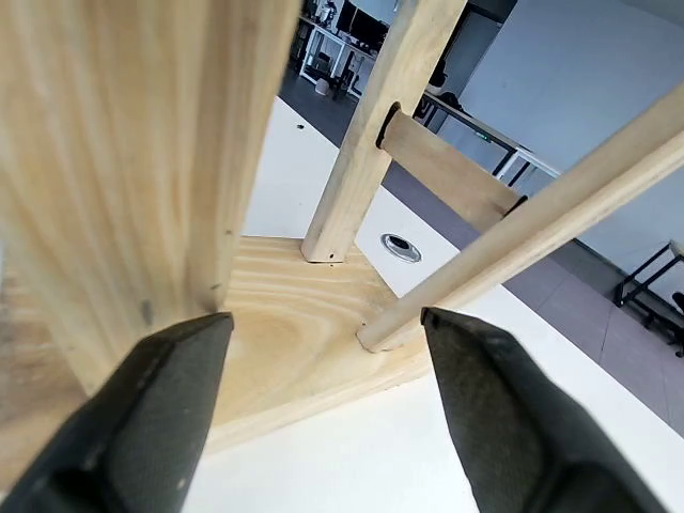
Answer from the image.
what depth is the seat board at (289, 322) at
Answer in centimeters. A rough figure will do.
roughly 20 centimeters

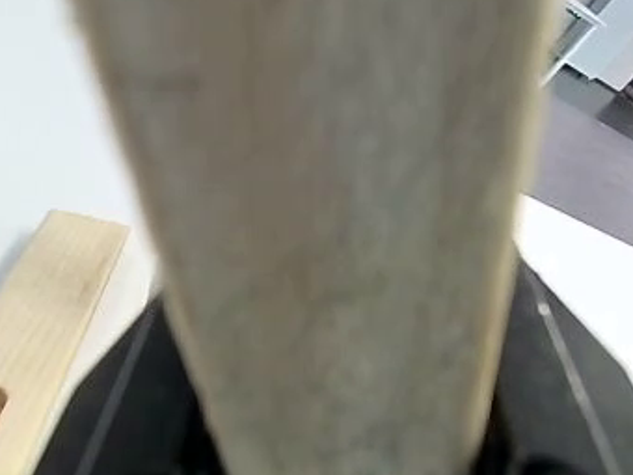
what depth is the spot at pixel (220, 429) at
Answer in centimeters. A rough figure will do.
roughly 6 centimeters

